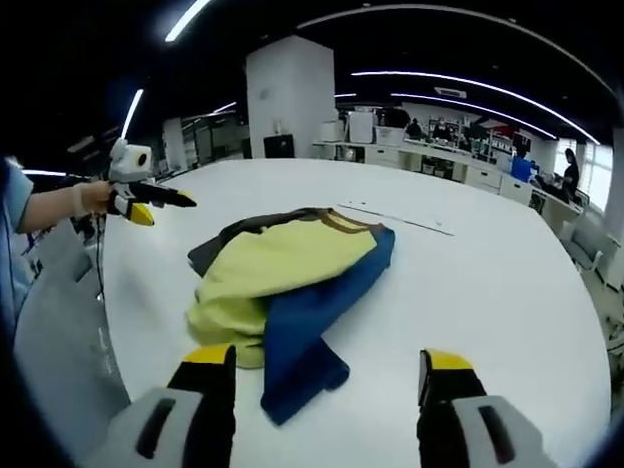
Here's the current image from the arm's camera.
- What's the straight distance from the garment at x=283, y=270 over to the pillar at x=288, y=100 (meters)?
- ~2.80 m.
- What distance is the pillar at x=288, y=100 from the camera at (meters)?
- ~2.37 m.
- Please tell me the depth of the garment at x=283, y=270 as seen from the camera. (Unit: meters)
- ~0.26 m.
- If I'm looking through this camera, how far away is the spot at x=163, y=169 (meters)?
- ~4.58 m.
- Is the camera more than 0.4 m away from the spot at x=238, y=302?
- No.
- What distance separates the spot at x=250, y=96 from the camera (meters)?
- ~2.64 m.
